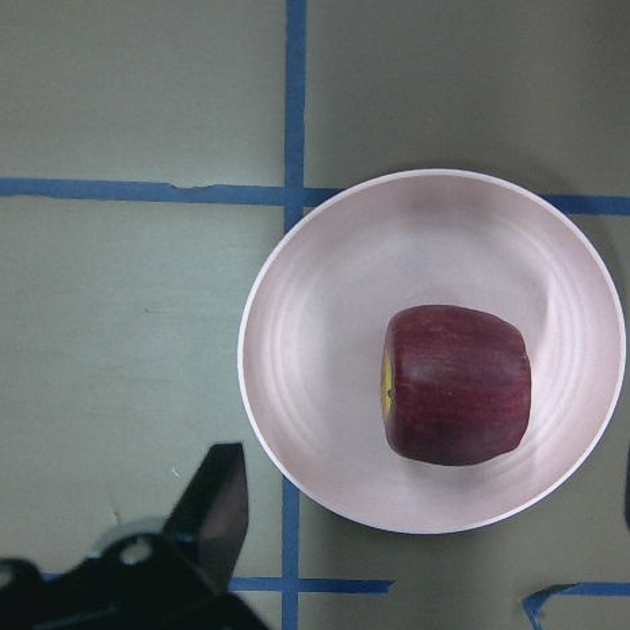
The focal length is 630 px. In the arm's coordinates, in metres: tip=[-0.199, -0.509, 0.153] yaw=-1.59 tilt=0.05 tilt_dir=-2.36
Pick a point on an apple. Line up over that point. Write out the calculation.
Apple: at (454, 367)
Where the gripper would land: (409, 319)
Offset right in the picture: about 0.018 m
Offset up in the picture: about -0.017 m
Picture right, in the arm's axes = (cos(yaw), sin(yaw)) = (cos(-1.59), sin(-1.59)) = (-0.019, -1.000)
Picture up, in the arm's axes = (-sin(yaw), cos(yaw)) = (1.000, -0.019)
Move = offset right * picture right + offset up * picture up = 0.018 * (-0.019, -1.000) + (-0.017) * (1.000, -0.019) = (-0.017, -0.018) m
New position = tip + move = (-0.199, -0.509) + (-0.017, -0.018) = (-0.216, -0.527) m
Distance to move = sqrt((-0.017)^2 + (-0.018)^2) = 0.025 m
Lined up before moving (within 0.02 m)? 0.025 >= 0.02, so no
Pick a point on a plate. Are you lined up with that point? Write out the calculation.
Plate: at (464, 239)
Where the gripper would land: (409, 319)
Offset right in the picture: about 0.030 m
Offset up in the picture: about 0.029 m
Picture right, in the arm's axes = (cos(yaw), sin(yaw)) = (cos(-1.59), sin(-1.59)) = (-0.019, -1.000)
Picture up, in the arm's axes = (-sin(yaw), cos(yaw)) = (1.000, -0.019)
Move = offset right * picture right + offset up * picture up = 0.030 * (-0.019, -1.000) + 0.029 * (1.000, -0.019) = (0.028, -0.031) m
New position = tip + move = (-0.199, -0.509) + (0.028, -0.031) = (-0.171, -0.540) m
Distance to move = sqrt(0.028^2 + (-0.031)^2) = 0.042 m
Lined up (within 0.02 m)? 0.042 >= 0.02, so no
